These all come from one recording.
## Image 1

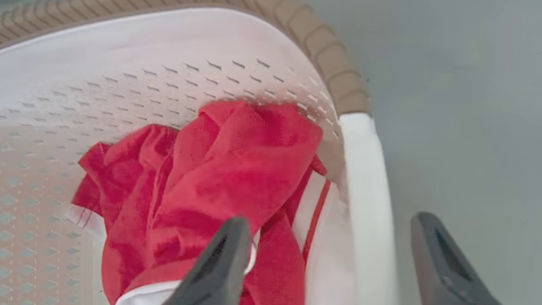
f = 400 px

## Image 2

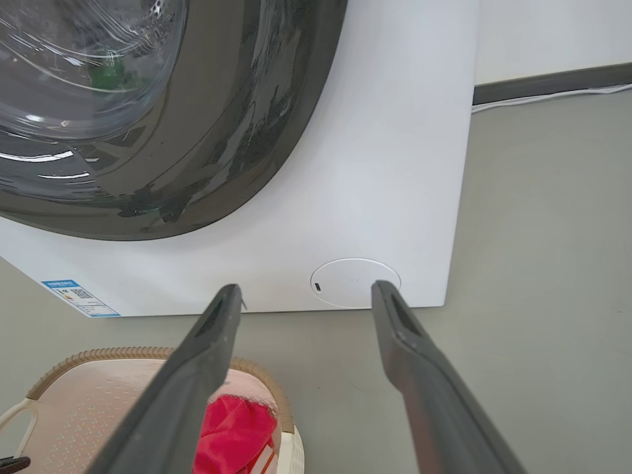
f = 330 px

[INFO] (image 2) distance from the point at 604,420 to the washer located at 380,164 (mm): 336
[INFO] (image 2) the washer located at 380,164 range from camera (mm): 237
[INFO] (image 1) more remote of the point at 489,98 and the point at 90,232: point at 90,232
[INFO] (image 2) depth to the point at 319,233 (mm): 302
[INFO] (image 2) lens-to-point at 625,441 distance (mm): 292
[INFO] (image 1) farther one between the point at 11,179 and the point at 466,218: point at 11,179
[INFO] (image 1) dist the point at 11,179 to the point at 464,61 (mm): 275
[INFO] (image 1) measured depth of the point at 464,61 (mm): 209
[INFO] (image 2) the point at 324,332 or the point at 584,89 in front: point at 324,332
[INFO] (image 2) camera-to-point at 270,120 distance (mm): 190
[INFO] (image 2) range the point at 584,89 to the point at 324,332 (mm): 583
